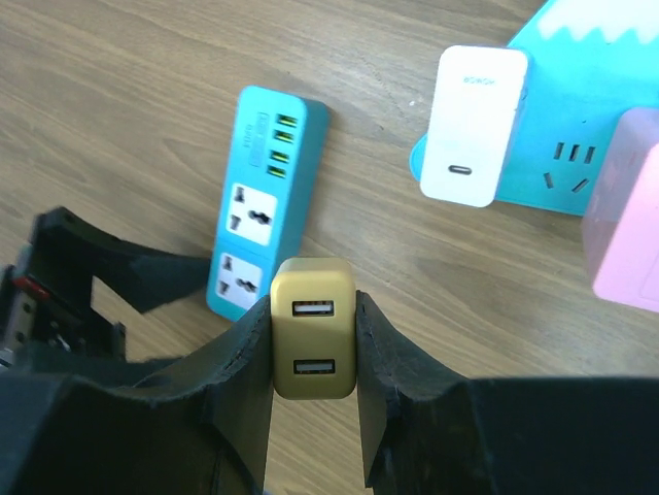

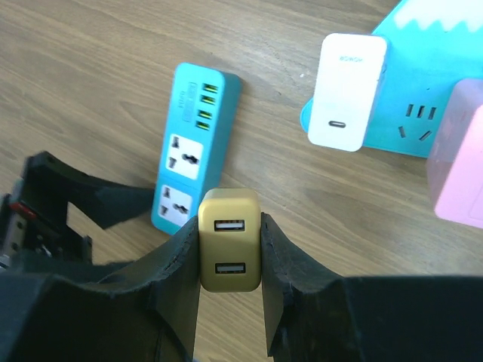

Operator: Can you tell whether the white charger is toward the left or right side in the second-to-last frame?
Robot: right
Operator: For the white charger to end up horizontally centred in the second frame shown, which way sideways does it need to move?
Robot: left
